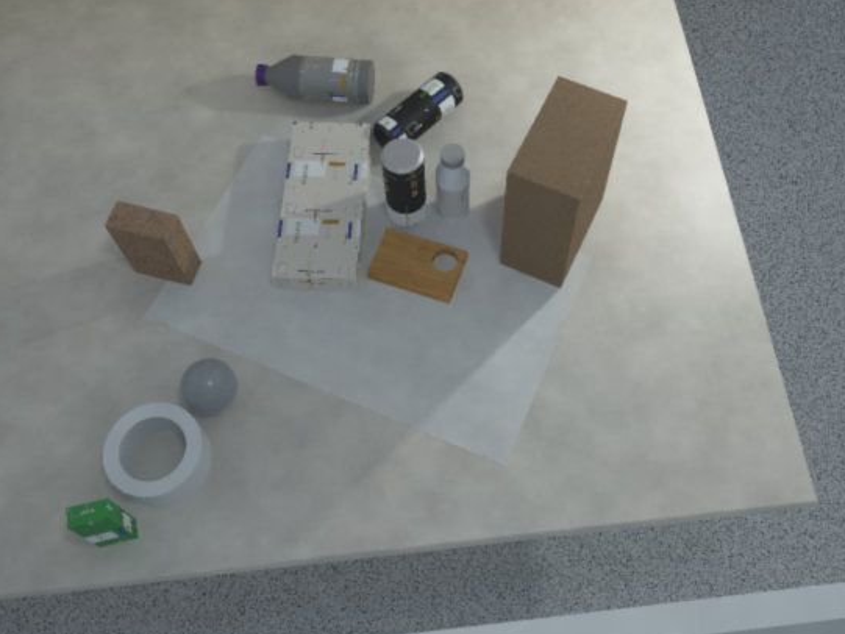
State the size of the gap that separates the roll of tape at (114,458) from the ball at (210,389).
7mm
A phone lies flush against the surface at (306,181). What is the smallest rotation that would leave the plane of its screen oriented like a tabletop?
0 degrees
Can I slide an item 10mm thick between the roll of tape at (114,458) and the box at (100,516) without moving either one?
yes
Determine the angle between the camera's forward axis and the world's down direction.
26 degrees
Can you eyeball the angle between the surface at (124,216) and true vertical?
90 degrees
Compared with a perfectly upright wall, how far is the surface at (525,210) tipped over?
0 degrees
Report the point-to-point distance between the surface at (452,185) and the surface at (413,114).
158mm
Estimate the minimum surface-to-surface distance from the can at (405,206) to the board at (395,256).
13mm
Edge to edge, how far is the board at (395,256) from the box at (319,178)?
9mm
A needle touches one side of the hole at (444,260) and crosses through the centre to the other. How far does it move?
34mm
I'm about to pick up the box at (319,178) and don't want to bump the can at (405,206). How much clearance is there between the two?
29mm
